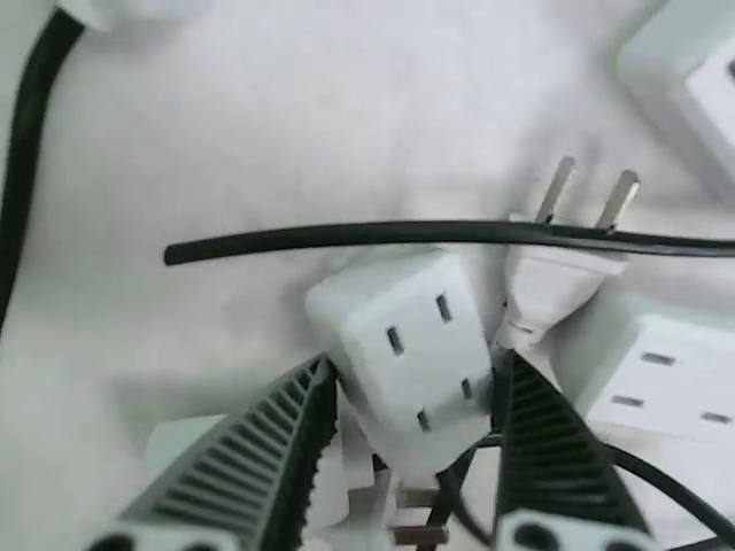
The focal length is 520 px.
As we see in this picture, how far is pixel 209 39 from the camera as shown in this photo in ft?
0.327

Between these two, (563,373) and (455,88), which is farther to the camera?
(563,373)

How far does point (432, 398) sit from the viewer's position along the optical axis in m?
0.116

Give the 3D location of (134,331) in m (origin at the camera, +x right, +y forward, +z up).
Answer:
(-0.058, 0.130, -0.014)

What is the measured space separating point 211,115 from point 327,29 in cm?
2.9

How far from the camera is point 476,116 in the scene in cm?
10.5

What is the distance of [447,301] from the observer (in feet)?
0.360

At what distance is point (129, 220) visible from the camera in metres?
0.117

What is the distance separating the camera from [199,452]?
3.51 inches

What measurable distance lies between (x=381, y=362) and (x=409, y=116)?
0.051 meters

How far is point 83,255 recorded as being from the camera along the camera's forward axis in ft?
0.396

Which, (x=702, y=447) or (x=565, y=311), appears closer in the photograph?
(x=565, y=311)

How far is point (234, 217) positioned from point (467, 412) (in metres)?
0.070

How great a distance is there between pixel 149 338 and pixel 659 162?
0.124 meters

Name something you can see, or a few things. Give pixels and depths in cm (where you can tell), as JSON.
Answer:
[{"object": "white outlet cube", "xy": [403, 350], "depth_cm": 11.0}, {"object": "loose white two-prong plug", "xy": [559, 269], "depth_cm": 11.2}, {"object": "black cable", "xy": [379, 233]}]

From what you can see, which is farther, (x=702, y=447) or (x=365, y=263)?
(x=702, y=447)

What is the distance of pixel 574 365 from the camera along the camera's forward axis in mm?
121

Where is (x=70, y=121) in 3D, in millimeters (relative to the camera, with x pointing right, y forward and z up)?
(-61, 107, 32)
